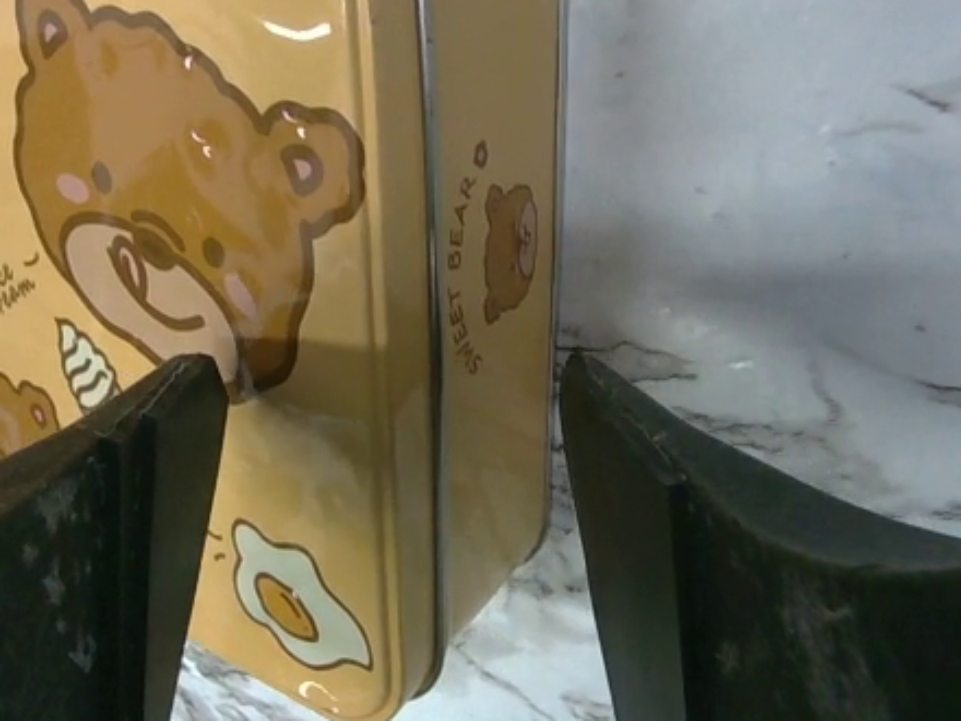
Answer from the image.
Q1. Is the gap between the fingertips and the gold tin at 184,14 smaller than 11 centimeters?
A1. Yes.

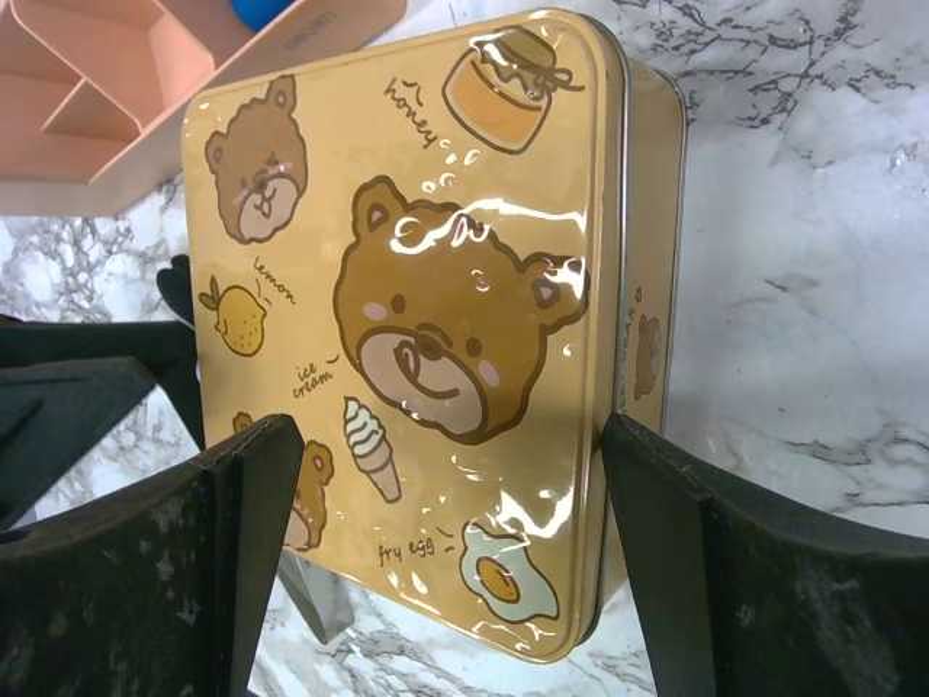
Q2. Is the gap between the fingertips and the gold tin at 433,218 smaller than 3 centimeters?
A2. No.

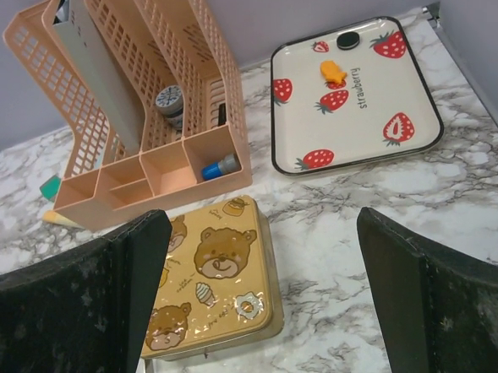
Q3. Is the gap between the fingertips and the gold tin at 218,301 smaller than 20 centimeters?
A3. No.

